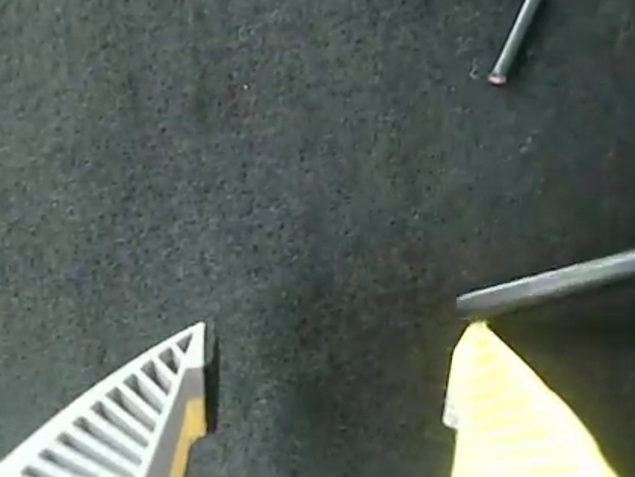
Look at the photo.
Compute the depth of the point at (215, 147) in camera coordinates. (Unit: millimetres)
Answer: 143 mm.
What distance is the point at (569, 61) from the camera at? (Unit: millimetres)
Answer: 132 mm.
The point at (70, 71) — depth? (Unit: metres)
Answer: 0.151 m.
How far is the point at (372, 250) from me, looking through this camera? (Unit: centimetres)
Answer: 13.6 cm.
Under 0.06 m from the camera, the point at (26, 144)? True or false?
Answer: False.
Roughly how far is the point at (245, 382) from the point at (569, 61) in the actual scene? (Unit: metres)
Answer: 0.086 m.
